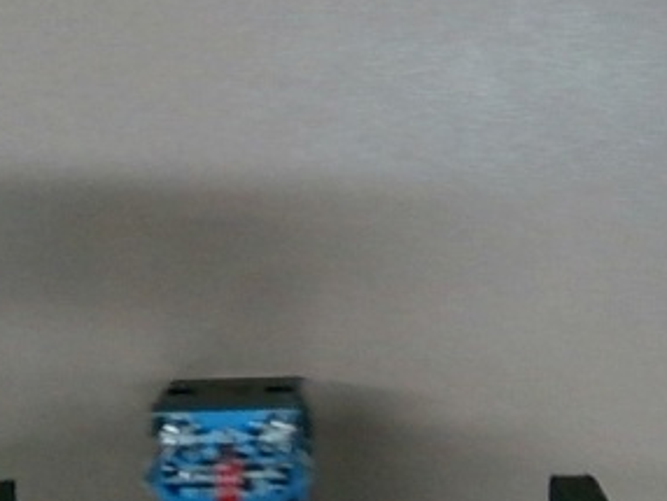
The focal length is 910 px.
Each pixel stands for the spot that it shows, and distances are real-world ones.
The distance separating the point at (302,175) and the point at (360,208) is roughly 1.6cm.
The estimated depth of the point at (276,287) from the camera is 22.3cm.
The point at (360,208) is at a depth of 22.1cm.
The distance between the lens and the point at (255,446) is 20.7cm.
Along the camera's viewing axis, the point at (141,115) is 21.8cm out.
